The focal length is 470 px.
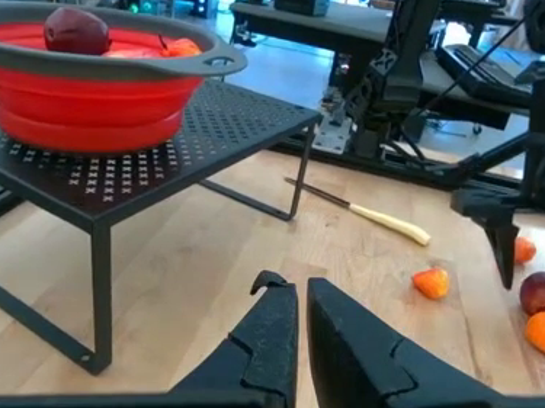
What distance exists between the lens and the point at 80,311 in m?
0.385

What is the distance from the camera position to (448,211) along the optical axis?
0.662m

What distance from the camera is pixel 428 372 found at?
2.51 inches

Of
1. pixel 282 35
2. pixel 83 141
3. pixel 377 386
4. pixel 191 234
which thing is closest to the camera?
pixel 377 386

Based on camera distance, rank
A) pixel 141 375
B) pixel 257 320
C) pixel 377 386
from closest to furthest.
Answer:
pixel 377 386 < pixel 257 320 < pixel 141 375

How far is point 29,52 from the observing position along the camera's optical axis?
0.836ft

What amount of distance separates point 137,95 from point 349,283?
28.8 cm

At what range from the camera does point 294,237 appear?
21.37 inches

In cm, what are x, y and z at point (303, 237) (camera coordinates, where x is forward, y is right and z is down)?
(54.6, 3.5, 3.9)

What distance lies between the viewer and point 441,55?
1282mm

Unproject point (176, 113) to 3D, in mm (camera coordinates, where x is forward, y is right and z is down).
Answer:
(352, -72, -68)

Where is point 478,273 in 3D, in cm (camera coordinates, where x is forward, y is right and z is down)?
(53.5, 23.2, 7.9)

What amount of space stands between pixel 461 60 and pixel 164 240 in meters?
0.951

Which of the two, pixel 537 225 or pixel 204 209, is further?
pixel 537 225

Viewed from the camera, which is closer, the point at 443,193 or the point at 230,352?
the point at 230,352

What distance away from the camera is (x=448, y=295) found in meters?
0.489

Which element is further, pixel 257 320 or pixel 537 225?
pixel 537 225

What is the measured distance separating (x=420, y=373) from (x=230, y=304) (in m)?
0.372

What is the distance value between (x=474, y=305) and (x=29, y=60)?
1.465ft

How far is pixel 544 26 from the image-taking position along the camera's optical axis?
0.434m

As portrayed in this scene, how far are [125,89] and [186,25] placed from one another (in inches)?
5.88

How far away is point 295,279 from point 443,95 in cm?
71.7

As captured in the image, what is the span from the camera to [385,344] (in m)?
0.072
